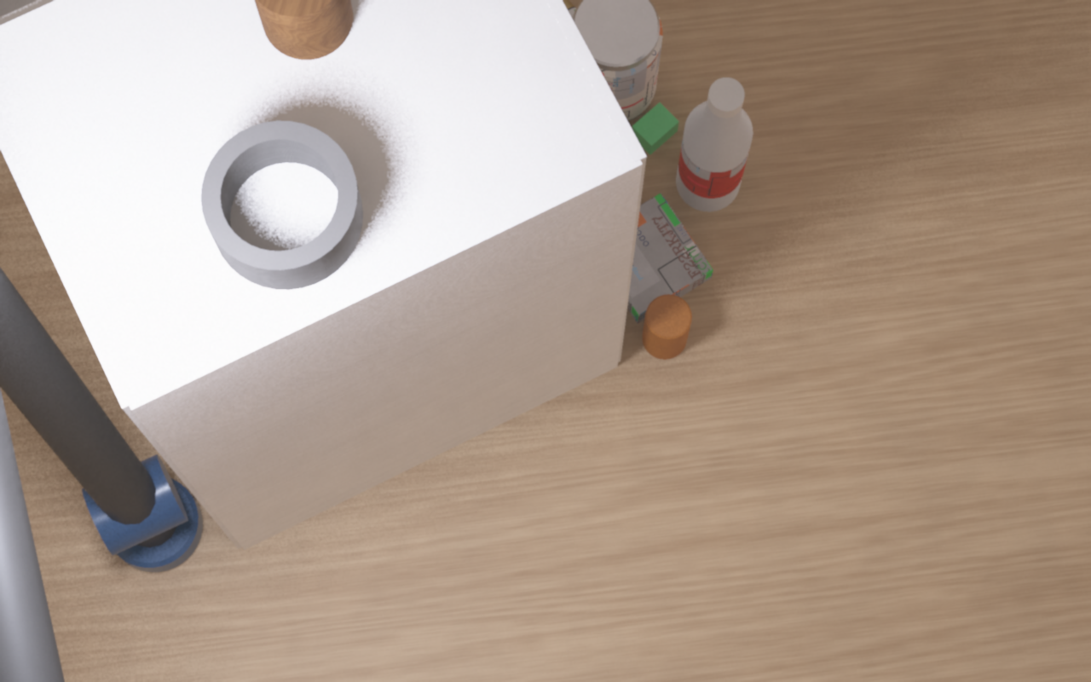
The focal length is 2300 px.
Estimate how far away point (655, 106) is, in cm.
213.6
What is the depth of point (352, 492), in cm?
205.3
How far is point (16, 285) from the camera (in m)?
2.121
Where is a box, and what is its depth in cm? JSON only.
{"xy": [663, 258], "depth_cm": 209.6}
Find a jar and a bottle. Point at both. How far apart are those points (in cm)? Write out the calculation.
Jar: at (624, 48), depth: about 202.1 cm
Bottle: at (714, 148), depth: about 198.7 cm
Difference in the image plane: about 11.9 cm
Depth difference = 202.1 - 198.7 = 3.4 cm
Total distance = sqrt(difference in the image plane^2 + depth difference^2) = sqrt(11.9^2 + 3.4^2) = 12.4 cm
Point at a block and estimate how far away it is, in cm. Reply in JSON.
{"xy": [655, 128], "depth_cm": 213.0}
